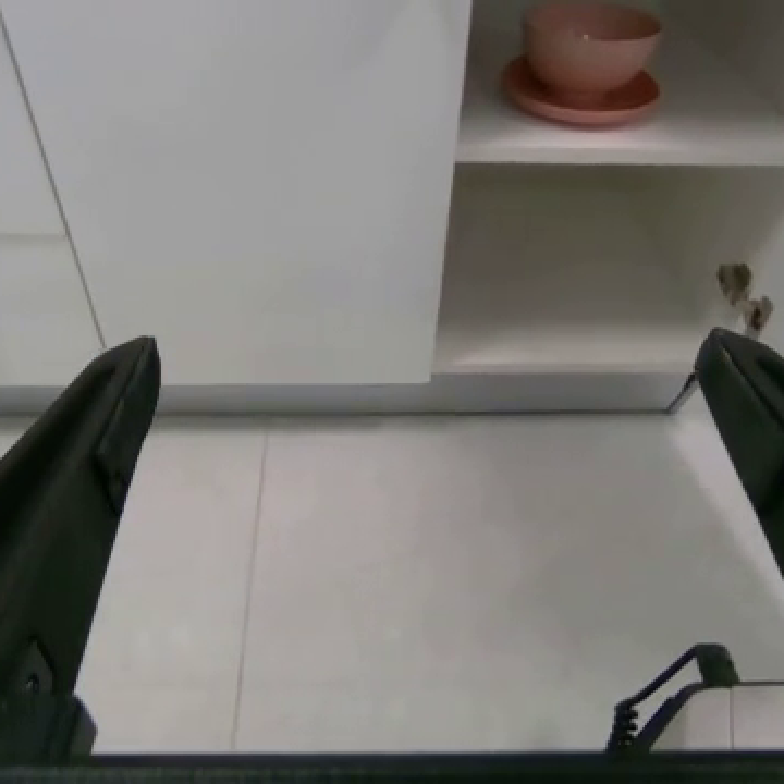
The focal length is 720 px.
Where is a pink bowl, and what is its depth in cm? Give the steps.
Position in the image: (591, 40)
Endpoints: (525, 54), (652, 54)
Size in pixels = 652 − 525 = 127 px
True size ≈ 12.9 cm
Depth = focal length × true size ÷ size in pixels = 720 × 12.9 ÷ 127 = 73.1 cm
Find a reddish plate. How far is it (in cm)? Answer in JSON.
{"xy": [630, 101], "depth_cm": 75.7}
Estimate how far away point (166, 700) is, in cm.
73.0
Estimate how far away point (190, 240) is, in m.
0.741
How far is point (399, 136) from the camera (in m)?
0.679
